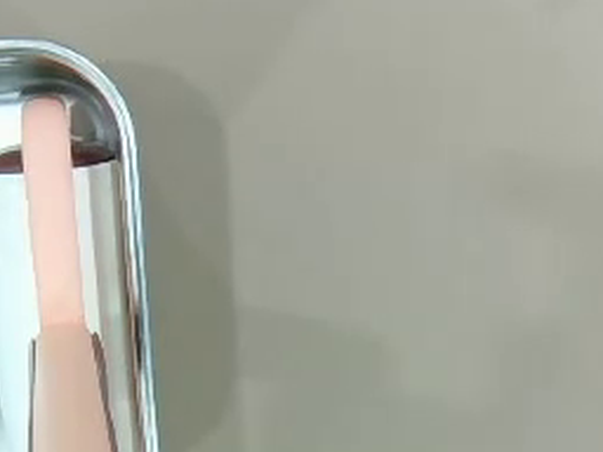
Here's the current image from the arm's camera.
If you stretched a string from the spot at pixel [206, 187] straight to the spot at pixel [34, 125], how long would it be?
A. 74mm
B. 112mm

A. 74mm

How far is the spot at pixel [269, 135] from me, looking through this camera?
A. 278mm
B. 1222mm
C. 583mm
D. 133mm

A. 278mm

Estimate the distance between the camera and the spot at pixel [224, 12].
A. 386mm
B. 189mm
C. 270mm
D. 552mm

C. 270mm

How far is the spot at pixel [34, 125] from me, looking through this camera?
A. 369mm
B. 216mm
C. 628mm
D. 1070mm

B. 216mm

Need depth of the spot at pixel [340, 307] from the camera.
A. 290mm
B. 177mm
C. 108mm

A. 290mm

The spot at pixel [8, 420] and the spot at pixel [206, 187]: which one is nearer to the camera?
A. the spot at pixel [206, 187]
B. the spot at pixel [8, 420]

B. the spot at pixel [8, 420]

